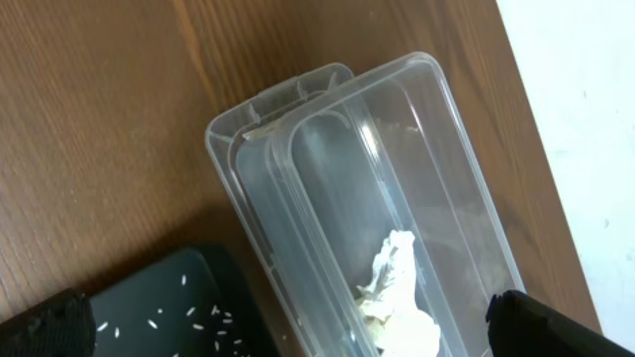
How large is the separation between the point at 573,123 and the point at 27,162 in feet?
1.699

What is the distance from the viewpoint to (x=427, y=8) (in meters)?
0.438

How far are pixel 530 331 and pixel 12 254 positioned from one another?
0.277 metres

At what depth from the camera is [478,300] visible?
1.246ft

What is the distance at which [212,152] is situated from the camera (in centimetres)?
31.6

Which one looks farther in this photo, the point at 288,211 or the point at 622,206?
the point at 622,206

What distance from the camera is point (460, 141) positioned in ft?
1.024

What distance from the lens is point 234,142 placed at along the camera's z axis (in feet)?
1.060

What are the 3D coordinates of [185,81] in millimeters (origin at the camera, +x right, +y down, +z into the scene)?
(-95, -70, 308)

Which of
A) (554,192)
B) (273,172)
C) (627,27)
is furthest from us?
(554,192)

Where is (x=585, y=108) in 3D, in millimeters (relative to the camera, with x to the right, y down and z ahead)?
(284, -74, 477)

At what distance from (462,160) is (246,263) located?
0.573 ft

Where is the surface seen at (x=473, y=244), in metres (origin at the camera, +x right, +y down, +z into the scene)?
(0.119, 0.050, 0.348)

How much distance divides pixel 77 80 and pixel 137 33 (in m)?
0.052

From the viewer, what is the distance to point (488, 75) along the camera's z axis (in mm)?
484

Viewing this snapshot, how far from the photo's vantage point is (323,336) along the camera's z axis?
0.343 meters

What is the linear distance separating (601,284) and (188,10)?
22.24 inches

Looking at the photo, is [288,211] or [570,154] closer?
[288,211]

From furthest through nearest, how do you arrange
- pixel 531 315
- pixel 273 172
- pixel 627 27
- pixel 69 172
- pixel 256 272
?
pixel 627 27, pixel 256 272, pixel 69 172, pixel 273 172, pixel 531 315

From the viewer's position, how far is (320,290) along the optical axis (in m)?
0.297

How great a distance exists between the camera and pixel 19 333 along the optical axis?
0.071 metres

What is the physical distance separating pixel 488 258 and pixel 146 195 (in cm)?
25.6

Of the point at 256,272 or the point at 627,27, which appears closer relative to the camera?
the point at 256,272
